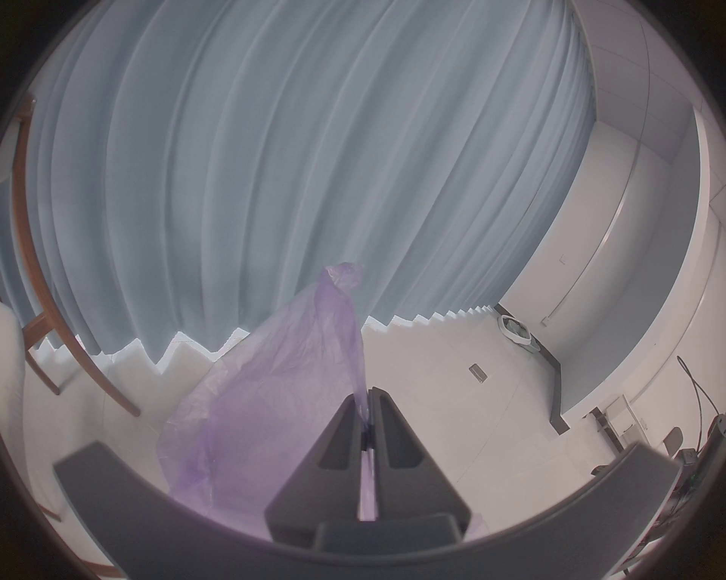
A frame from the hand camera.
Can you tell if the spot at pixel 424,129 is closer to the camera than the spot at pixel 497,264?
Yes

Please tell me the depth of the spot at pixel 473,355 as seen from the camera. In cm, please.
109.7 cm

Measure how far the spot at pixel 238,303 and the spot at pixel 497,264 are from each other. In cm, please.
148.7 cm

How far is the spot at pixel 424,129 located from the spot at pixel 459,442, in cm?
109.3 cm

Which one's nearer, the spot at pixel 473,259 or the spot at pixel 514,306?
The spot at pixel 473,259

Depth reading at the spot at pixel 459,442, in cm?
59.1 cm

